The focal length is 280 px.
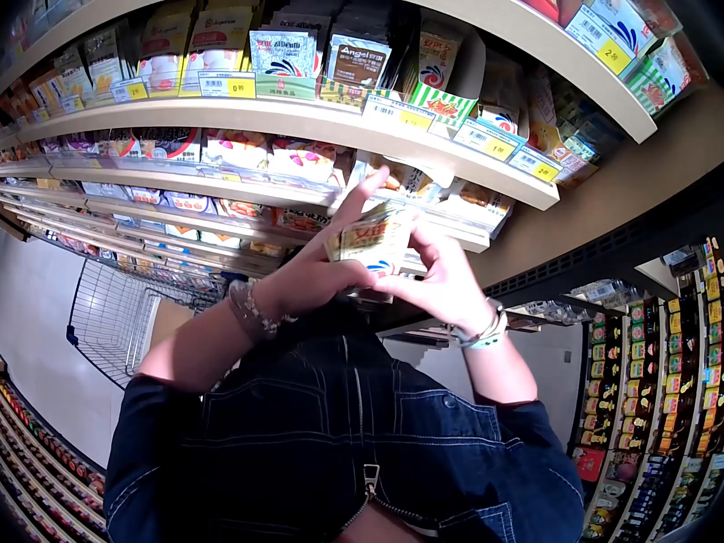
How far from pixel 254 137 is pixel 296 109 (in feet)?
0.49

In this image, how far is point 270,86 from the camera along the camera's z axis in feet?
0.85

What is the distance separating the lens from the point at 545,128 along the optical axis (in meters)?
0.27

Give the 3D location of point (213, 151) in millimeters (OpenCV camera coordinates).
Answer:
(-245, -198, 383)

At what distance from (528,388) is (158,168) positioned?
72.6cm

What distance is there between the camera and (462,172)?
33.0 cm

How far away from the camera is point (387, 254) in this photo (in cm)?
22.7

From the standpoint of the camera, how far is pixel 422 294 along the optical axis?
0.778 feet

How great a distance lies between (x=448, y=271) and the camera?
23.1cm

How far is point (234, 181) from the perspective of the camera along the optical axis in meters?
0.45

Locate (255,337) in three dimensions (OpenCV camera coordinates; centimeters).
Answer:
(-9.8, 6.1, 23.9)

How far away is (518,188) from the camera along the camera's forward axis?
0.33 meters

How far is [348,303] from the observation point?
0.76 m

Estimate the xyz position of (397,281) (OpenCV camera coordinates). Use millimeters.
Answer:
(31, 8, 242)

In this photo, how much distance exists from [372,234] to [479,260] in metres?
0.42
